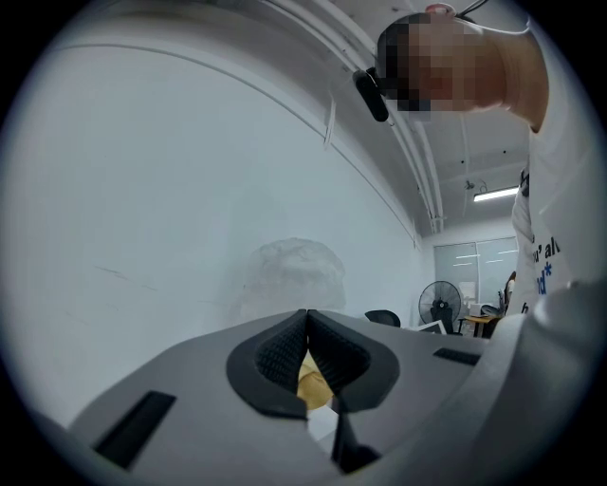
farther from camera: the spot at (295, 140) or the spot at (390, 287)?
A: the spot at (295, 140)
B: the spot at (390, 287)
B
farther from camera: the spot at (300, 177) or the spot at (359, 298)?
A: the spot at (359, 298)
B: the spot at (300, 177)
A
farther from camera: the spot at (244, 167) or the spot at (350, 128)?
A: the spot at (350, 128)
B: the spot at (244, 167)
A
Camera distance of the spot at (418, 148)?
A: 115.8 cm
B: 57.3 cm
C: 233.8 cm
A
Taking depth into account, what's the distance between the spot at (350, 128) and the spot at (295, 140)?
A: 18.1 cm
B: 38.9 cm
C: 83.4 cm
C
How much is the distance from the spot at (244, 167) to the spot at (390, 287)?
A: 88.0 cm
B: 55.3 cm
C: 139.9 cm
C
